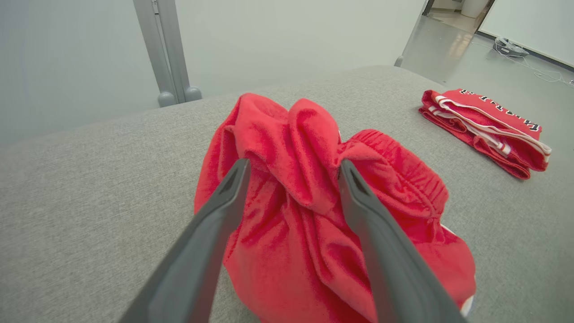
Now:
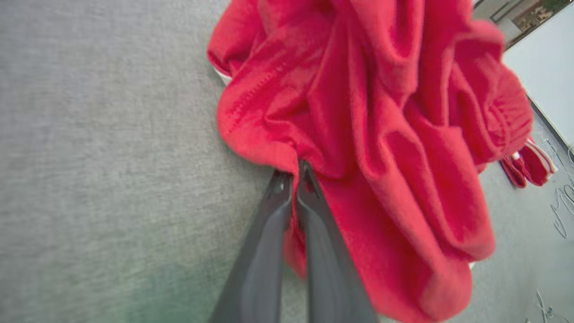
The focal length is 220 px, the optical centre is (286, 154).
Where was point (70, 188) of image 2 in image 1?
out of view
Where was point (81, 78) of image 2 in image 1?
[123, 268]
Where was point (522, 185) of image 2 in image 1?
[525, 176]
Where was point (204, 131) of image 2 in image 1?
hidden
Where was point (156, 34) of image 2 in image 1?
[161, 207]
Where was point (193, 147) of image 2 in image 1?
hidden
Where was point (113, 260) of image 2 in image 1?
out of view
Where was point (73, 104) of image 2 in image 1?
[122, 290]
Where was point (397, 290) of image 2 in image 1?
out of view
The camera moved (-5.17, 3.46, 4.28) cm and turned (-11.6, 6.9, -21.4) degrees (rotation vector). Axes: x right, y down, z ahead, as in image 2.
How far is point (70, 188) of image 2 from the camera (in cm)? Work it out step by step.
Same point in image 1: out of view, so can't triangulate
Depth ≈ 7.7 cm
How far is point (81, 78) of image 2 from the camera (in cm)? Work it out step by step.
Same point in image 1: (123, 268)
Lens distortion: too large to triangulate
Depth ≈ 9.6 cm
